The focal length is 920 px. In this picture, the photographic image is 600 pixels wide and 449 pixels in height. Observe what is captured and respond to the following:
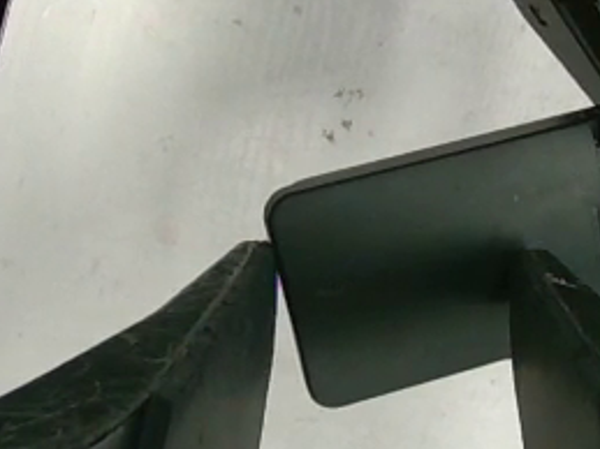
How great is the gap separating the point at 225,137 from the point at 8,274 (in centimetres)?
8.5

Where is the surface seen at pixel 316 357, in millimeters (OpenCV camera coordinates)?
(3, 22, 152)

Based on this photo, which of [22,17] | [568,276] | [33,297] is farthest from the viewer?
[33,297]

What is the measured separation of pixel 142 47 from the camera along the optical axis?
0.311 meters

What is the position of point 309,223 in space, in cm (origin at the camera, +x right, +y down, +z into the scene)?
(0.2, 0.0, 14.7)

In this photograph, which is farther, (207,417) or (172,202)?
(172,202)

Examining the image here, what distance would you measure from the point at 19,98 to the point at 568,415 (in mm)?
250

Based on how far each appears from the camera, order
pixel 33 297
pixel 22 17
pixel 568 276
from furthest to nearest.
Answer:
pixel 33 297
pixel 22 17
pixel 568 276

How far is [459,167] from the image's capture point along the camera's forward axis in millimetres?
147

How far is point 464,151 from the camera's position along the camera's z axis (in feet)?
0.488

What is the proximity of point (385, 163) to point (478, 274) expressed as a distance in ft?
0.079

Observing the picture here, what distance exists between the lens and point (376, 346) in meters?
0.152

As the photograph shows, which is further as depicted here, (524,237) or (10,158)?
(10,158)

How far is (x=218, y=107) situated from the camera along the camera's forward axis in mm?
321

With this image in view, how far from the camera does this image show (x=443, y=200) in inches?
5.77

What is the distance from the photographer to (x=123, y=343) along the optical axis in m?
0.105

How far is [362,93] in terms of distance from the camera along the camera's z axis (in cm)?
33.0

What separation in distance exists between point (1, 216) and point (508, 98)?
18.5 cm

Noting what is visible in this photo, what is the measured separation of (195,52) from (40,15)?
0.167 feet

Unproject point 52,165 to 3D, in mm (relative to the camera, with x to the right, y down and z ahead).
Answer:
(-82, -20, 314)

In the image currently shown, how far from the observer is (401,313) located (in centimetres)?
14.9

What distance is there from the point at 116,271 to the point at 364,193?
19.5cm

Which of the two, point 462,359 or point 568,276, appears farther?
point 462,359
